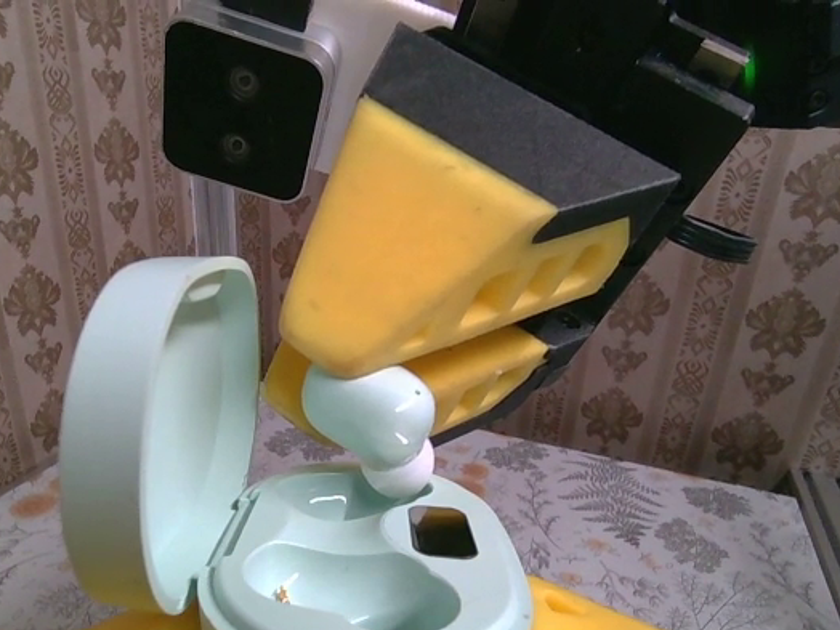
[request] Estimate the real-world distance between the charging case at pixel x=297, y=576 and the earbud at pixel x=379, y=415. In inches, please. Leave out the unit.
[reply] 1.0
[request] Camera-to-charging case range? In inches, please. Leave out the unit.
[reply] 3.3
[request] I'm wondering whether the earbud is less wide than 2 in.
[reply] Yep.
